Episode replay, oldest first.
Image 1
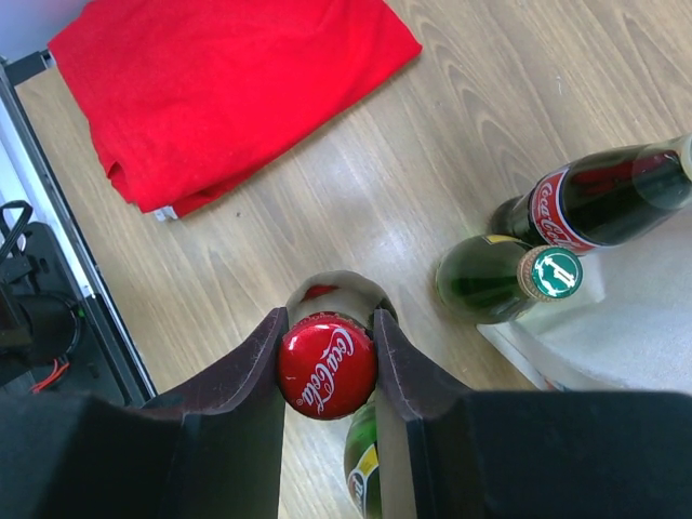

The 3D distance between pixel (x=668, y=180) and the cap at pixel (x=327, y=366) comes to 0.179m.
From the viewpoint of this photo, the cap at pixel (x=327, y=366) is 0.093m away.
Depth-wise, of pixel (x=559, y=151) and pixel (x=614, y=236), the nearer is pixel (x=614, y=236).
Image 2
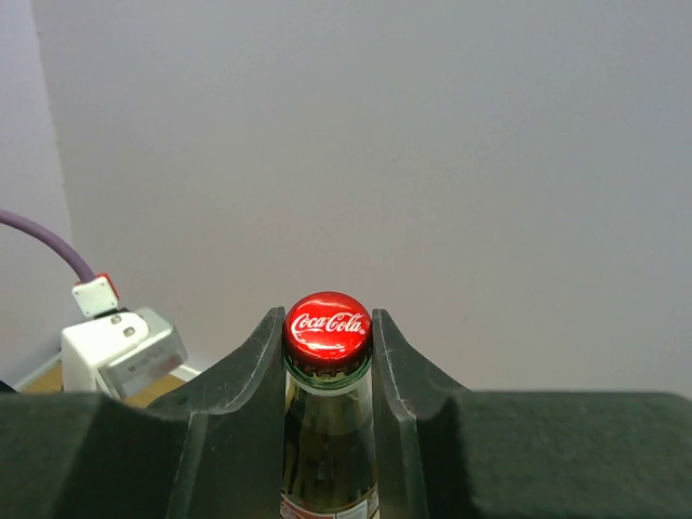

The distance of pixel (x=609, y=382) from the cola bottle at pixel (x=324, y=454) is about 0.546m.
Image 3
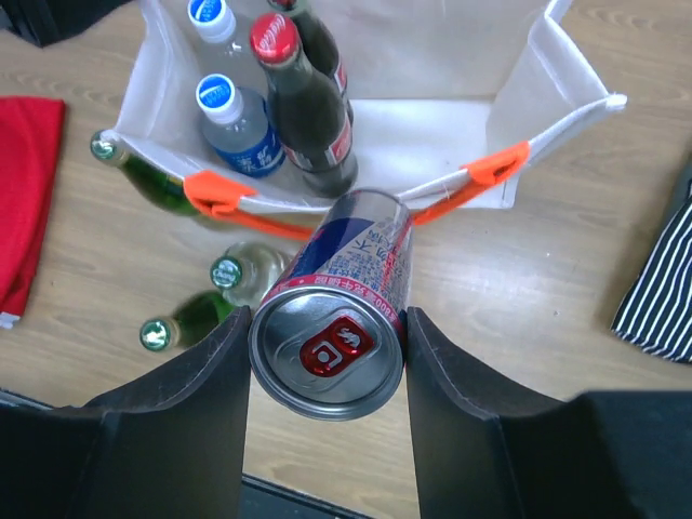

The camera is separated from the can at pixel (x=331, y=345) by 0.133m.
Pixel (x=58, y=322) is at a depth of 0.527m.
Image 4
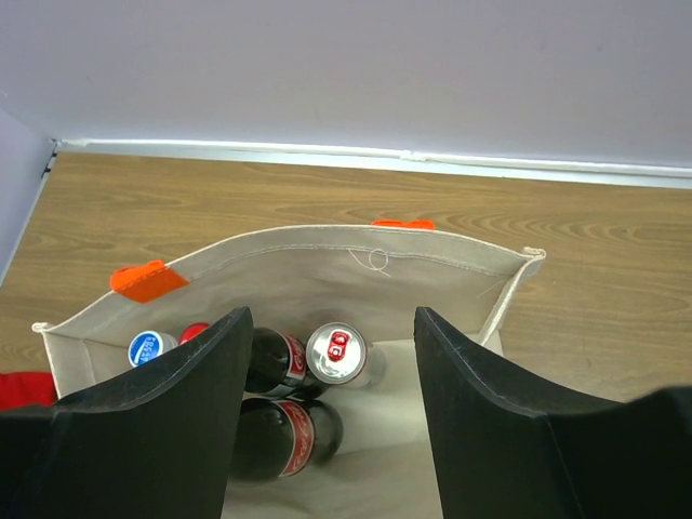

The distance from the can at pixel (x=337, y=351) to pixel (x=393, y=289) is 0.085m.
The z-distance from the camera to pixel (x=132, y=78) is 0.530m.
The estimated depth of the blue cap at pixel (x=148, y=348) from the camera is 0.312m.
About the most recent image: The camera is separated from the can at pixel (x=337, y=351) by 0.360m.
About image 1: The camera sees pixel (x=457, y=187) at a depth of 0.394m.
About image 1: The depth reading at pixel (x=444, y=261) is 0.335m.
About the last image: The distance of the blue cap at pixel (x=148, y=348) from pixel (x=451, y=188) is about 0.387m.
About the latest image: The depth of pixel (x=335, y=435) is 0.438m.
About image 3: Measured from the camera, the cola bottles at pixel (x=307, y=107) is 0.294m away.
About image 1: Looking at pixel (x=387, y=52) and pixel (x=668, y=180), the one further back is pixel (x=387, y=52).
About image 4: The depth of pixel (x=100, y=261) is 0.608m.
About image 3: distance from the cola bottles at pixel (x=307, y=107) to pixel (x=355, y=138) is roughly 0.222m
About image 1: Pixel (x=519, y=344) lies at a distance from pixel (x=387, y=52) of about 0.285m.
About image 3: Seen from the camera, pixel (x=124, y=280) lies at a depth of 0.524m.
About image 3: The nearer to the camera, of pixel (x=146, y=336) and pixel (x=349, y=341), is pixel (x=349, y=341).
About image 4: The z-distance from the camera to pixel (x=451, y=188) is 0.532m.
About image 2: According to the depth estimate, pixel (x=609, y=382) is 0.550m from the camera.
